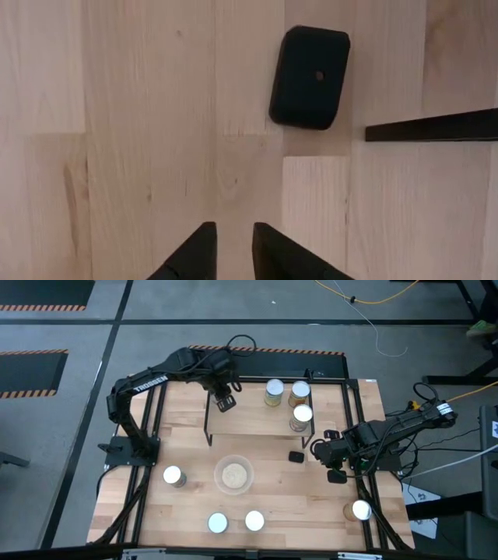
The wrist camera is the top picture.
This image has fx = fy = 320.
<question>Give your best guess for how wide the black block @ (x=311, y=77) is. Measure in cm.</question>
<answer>4.1 cm</answer>
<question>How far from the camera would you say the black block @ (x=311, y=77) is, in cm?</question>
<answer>20.0 cm</answer>
